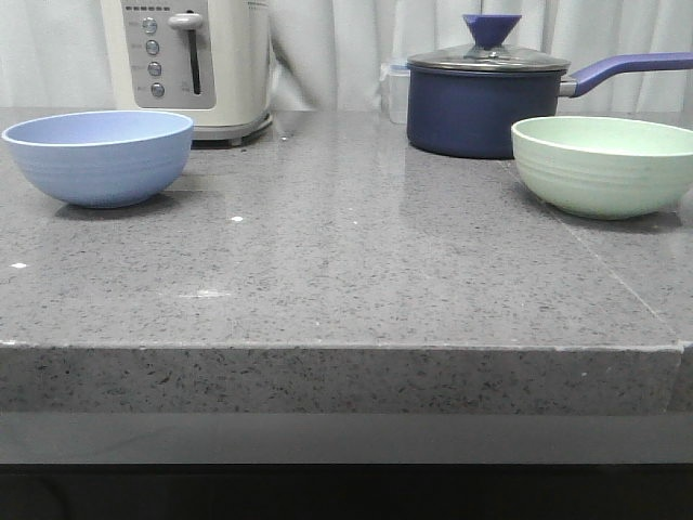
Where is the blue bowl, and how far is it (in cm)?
(85, 158), 35.6 cm
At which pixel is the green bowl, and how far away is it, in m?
(605, 168), 0.341 m
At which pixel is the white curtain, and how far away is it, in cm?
(325, 54), 83.8 cm
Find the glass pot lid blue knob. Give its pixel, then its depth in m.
(492, 30), 0.553 m
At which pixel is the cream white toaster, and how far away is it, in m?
(207, 62), 0.544 m
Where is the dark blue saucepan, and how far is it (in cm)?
(469, 102), 52.5 cm
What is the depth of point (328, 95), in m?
0.864
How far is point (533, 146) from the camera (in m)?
0.370
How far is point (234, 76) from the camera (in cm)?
56.1
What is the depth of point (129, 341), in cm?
24.5
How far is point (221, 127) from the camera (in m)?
0.571
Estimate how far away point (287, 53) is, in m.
0.841
